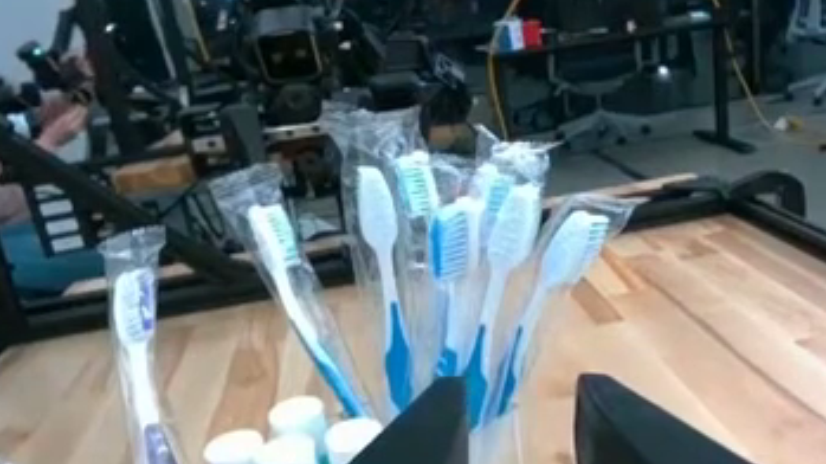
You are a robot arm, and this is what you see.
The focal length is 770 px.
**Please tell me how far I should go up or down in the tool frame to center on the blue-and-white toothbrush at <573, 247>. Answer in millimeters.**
It's 27 mm down in the gripper's frame.

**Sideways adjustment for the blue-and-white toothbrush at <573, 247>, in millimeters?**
Just about 28 mm to the right.

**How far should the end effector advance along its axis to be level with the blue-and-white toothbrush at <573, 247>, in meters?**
Approx. 0.164 m.

